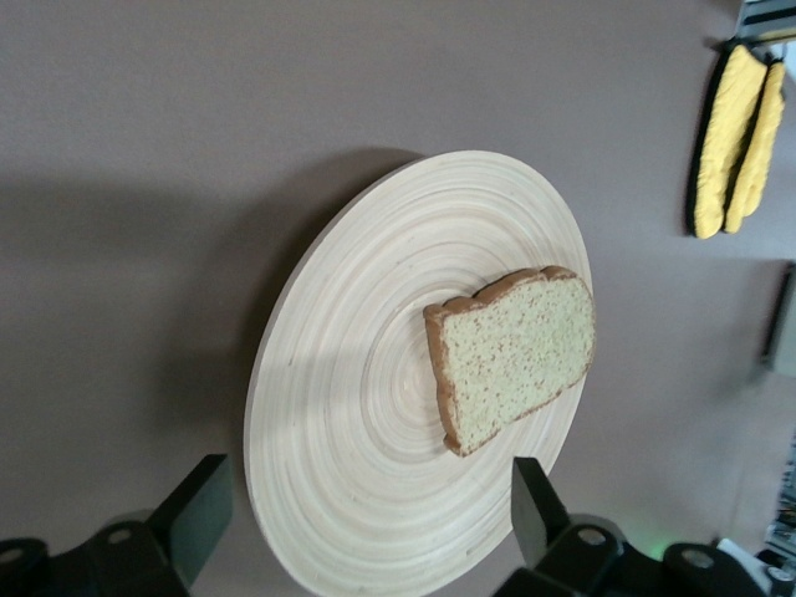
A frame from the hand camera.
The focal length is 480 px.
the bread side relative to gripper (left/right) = Right.
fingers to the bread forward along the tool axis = 191mm.
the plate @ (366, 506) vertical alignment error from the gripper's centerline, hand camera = Down: 83mm.
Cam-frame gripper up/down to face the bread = Up.
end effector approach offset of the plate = 143mm.
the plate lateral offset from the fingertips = Left: 13mm.
